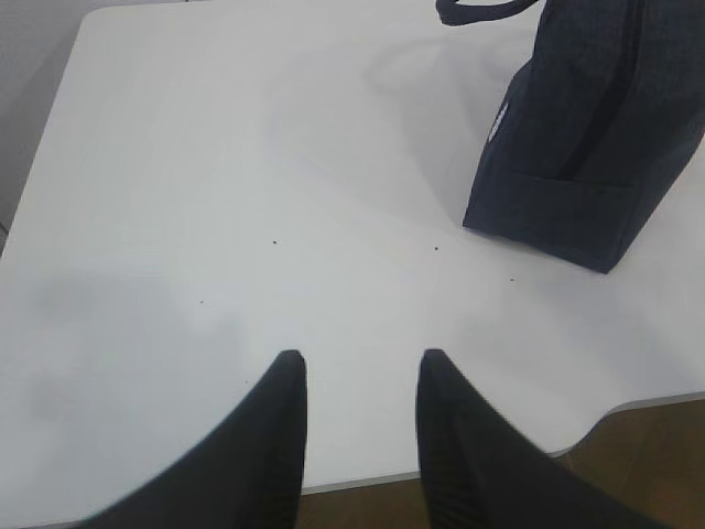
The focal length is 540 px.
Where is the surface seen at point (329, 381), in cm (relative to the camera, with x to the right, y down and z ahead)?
(-1.6, 9.6, 38.3)

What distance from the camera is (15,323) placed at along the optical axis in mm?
413

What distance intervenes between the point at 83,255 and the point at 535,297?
1.207 ft

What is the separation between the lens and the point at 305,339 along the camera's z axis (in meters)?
0.40

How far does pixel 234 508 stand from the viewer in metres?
0.06

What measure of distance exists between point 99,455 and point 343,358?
0.559 feet

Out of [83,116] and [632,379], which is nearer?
[632,379]

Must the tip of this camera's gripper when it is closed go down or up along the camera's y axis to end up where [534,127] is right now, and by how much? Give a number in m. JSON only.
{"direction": "up", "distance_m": 0.107}

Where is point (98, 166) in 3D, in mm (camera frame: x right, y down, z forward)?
(-239, -75, 513)

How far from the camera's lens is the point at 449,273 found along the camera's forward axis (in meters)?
0.44

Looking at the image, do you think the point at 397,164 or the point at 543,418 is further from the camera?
the point at 397,164

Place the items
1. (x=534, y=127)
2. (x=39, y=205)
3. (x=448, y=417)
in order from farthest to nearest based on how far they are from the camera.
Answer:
1. (x=39, y=205)
2. (x=534, y=127)
3. (x=448, y=417)

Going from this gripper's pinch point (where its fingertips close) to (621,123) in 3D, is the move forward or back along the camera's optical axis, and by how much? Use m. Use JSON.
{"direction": "forward", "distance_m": 0.196}

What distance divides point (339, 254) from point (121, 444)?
20.8cm

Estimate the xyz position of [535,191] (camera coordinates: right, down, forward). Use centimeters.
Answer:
(12.9, -3.9, 38.3)

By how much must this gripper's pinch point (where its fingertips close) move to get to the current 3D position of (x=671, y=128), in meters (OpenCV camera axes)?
(0.178, -0.099, 0.189)

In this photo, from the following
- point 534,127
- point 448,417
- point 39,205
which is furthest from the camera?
point 39,205

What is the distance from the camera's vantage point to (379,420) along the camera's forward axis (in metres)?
0.37

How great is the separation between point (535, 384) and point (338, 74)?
38.4cm

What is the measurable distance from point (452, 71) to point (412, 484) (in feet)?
1.41

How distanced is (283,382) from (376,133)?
461 mm

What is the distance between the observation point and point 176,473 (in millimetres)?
73

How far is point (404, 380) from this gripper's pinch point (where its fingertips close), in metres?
0.27

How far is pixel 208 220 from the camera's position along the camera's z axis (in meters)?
0.47

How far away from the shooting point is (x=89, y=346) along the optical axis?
40.2cm

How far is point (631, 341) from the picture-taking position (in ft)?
1.31

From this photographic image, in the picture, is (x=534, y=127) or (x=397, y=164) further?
(x=397, y=164)
